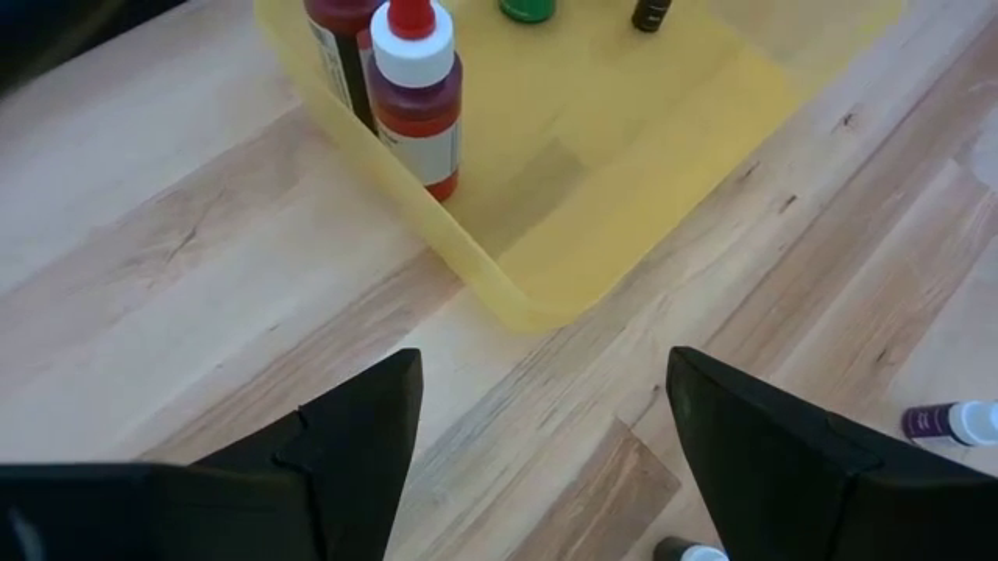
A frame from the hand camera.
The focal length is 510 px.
Input: Between the small bottle seen at (958, 423) and the red-capped bottle seen at (417, 63), which would min() with key set to pixel x return, the small bottle seen at (958, 423) or the red-capped bottle seen at (417, 63)?
[a] the small bottle
[b] the red-capped bottle
Output: b
Input: Which way should a wrist camera swing, right or left, to re-center its view from the red-capped bottle seen at (417, 63) to the small bottle seen at (958, 423)?
[a] left
[b] right
Output: b
